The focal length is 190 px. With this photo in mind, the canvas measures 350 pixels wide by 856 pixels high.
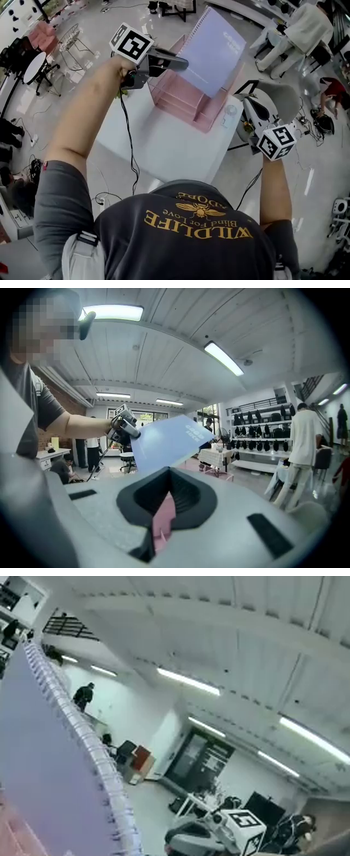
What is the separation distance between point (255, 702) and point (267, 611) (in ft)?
6.909

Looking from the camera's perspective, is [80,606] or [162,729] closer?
[80,606]

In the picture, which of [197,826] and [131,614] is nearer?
[197,826]

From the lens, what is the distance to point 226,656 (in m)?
2.889

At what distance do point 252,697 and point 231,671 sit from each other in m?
0.711

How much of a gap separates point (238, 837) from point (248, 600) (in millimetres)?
2088

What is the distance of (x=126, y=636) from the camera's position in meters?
3.868

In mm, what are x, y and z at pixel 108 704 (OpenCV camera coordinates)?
(-2004, -386, 5741)

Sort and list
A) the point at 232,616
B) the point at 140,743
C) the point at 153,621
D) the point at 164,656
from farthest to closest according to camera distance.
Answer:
the point at 140,743
the point at 164,656
the point at 153,621
the point at 232,616

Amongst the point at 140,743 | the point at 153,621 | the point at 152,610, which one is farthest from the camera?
the point at 140,743

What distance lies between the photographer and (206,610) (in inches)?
81.72

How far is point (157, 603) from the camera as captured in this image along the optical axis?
235.3 cm

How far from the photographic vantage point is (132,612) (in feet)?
9.621

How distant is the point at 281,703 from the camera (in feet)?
10.209

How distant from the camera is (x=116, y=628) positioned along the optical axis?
367.0 cm

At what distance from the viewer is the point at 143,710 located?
5.474 meters

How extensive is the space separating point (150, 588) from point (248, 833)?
8.732 feet

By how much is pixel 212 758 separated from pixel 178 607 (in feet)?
14.564

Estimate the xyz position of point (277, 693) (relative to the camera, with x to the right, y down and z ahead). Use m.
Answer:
(1.550, -0.381, 2.952)

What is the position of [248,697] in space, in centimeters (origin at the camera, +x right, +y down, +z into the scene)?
(134.0, -36.6, 366.1)

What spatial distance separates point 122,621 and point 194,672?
164.7 cm

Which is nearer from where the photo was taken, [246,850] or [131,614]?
[246,850]

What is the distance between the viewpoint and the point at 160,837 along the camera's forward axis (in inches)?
114.66
